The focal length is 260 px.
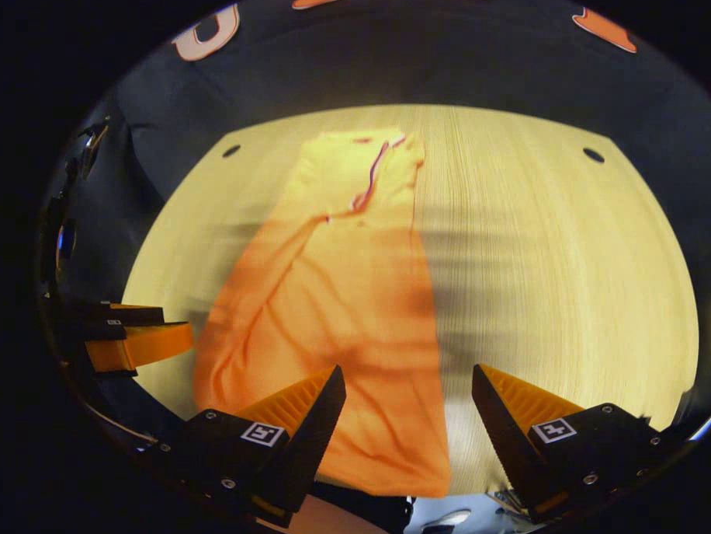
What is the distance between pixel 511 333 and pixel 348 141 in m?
0.44

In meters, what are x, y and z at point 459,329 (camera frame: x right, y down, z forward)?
(0.104, 0.073, 0.228)

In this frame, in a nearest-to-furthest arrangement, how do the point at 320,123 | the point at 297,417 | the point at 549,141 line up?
the point at 297,417 → the point at 549,141 → the point at 320,123

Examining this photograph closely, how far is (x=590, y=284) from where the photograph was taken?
0.677ft

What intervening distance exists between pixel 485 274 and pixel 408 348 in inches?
4.94

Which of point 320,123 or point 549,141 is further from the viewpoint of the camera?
point 320,123

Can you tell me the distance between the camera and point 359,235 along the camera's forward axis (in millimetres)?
304

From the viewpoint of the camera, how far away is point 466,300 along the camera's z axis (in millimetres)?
241

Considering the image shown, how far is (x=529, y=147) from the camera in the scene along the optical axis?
327 millimetres

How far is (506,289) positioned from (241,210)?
413 mm

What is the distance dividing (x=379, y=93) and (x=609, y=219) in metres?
0.52

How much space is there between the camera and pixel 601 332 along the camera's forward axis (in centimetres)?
17.5

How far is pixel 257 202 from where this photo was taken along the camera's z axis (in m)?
0.38

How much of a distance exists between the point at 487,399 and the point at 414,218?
252 millimetres

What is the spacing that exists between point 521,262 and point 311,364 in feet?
0.89

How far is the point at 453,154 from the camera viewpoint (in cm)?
35.4

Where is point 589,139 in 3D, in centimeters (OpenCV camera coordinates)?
(51.0, -34.6, 29.6)

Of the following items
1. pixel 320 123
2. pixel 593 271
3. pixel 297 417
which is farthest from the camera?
pixel 320 123

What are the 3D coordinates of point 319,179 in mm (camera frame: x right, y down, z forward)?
(-62, -157, 372)

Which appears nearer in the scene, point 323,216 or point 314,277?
point 314,277

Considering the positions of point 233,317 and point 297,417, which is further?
point 233,317

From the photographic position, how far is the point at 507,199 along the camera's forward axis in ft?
0.95

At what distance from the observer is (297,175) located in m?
0.39
